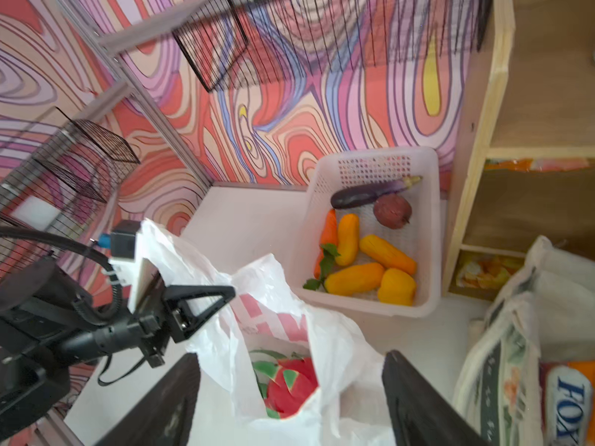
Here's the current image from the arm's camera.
closer to camera: the spot at (187,87) or the spot at (506,360)?
=> the spot at (506,360)
Find the distance between the spot at (385,409) and the camera.
=> 25.2 cm
Please tell me the depth of the spot at (391,398) as seen from the camera.
=> 9.0 cm
